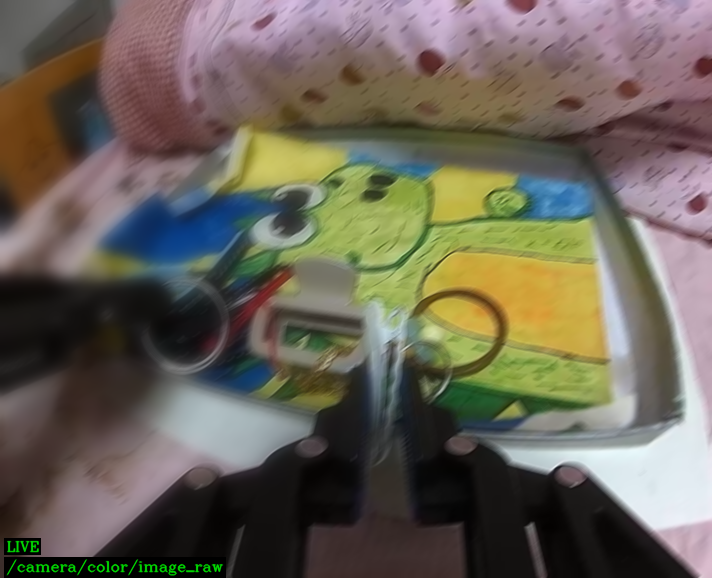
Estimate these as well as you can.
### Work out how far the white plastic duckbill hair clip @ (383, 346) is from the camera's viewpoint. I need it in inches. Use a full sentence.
In camera coordinates, the white plastic duckbill hair clip @ (383, 346) has a depth of 5.2 in.

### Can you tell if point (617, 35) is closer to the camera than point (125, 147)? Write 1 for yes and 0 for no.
1

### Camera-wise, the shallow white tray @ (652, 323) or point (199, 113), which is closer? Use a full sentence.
In this photo, of the shallow white tray @ (652, 323) and point (199, 113), the one closer to the camera is the shallow white tray @ (652, 323).

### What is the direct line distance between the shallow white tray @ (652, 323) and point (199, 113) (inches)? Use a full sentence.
From the shallow white tray @ (652, 323) to point (199, 113) it is 15.9 in.

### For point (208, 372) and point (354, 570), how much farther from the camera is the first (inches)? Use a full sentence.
Measured from the camera, point (208, 372) sits behind point (354, 570) by 2.8 in.

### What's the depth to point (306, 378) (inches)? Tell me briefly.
Point (306, 378) sits 6.2 in from the camera.

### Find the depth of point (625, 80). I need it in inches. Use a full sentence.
The estimated depth of point (625, 80) from the camera is 5.9 in.

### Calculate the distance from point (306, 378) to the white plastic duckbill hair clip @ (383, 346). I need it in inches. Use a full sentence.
The distance from point (306, 378) to the white plastic duckbill hair clip @ (383, 346) is 1.8 in.

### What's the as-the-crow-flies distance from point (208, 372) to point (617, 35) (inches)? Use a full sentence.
In the real scene, point (208, 372) and point (617, 35) are separated by 12.4 in, point to point.

